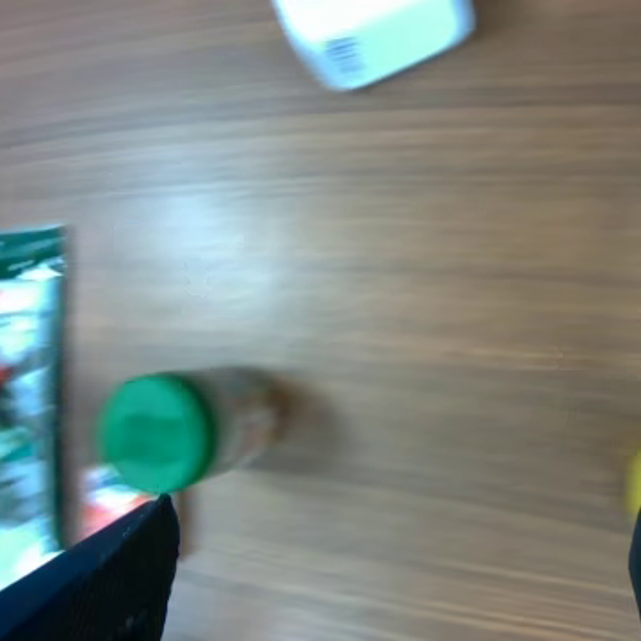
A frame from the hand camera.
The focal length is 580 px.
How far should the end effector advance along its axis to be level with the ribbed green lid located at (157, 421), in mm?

Roughly 180 millimetres

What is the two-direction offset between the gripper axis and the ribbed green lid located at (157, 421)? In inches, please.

5.1 inches left / 4.1 inches down

